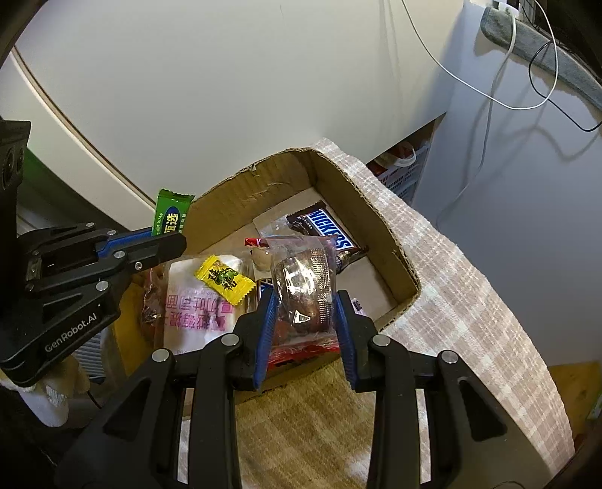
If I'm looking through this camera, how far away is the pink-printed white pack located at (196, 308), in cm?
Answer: 18.2 cm.
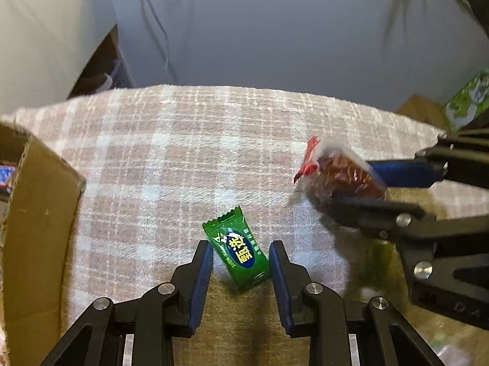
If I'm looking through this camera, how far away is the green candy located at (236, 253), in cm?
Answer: 12.1 cm.
